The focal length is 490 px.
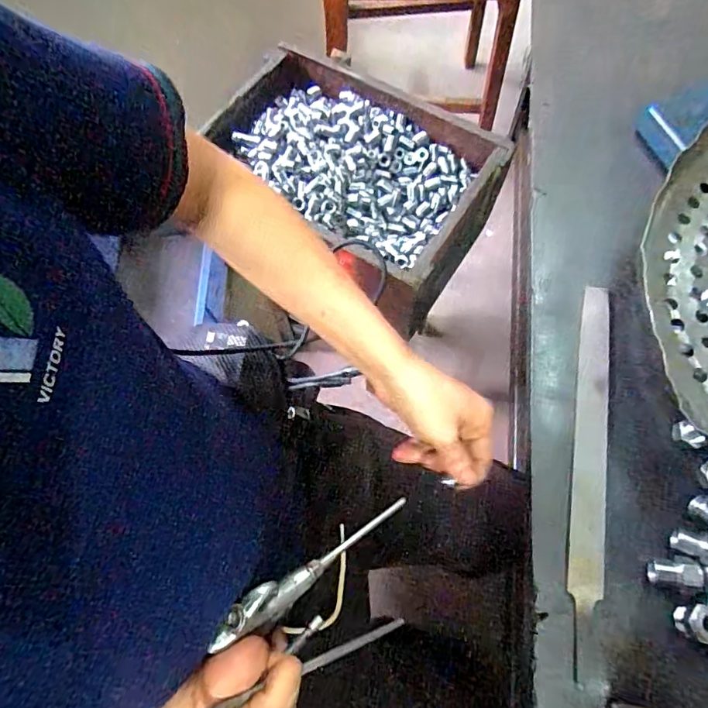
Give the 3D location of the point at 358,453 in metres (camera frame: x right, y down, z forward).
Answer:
(0.005, 0.107, 0.527)

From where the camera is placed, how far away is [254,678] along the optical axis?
312mm

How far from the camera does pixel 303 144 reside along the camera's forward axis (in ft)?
2.001

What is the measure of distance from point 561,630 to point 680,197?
352 millimetres

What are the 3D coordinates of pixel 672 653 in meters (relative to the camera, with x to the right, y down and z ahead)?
(0.212, 0.199, 0.325)

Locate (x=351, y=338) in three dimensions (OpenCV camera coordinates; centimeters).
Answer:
(-0.2, -1.2, 37.4)

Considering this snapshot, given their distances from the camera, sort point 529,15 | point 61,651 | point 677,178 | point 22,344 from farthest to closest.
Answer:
point 529,15
point 677,178
point 61,651
point 22,344

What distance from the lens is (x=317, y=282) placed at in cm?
37.1

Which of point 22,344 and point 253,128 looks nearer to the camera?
point 22,344

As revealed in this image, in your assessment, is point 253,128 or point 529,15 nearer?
point 253,128

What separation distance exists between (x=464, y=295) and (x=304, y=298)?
77.7 cm

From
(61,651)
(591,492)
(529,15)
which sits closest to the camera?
(61,651)

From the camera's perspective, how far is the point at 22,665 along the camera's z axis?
0.989ft

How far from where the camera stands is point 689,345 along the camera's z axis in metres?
0.363

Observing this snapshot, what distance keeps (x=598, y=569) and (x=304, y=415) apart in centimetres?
30.0

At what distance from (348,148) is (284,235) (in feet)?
0.995

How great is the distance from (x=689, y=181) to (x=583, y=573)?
1.093ft

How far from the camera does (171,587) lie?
1.207ft

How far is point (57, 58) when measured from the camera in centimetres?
24.0

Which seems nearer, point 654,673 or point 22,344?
point 22,344

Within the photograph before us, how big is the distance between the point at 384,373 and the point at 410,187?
0.351 m

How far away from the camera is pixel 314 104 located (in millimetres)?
651

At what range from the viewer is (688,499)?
1.185 ft
